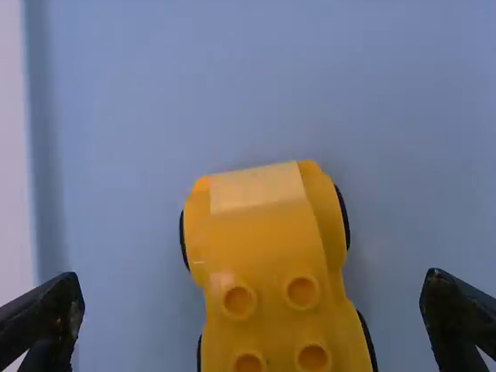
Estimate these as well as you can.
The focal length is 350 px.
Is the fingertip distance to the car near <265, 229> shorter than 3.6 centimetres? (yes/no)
yes
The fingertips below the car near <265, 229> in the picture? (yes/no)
yes
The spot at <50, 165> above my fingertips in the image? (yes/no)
yes
